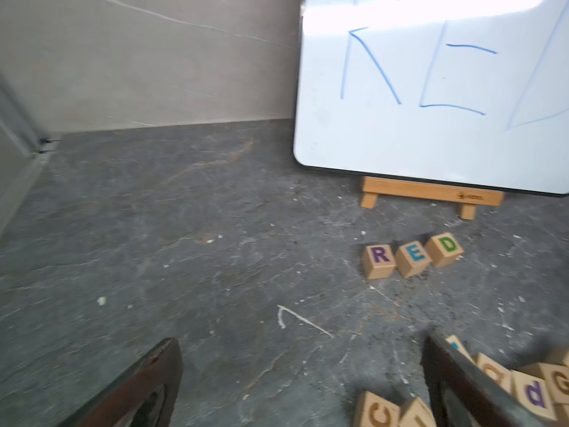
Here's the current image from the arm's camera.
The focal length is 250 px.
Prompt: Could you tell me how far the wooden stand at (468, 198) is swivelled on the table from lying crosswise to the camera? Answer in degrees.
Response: 5

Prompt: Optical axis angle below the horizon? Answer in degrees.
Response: 51

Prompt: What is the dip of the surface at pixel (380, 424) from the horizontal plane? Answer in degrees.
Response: 2

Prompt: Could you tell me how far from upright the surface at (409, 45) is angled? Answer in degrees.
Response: 28

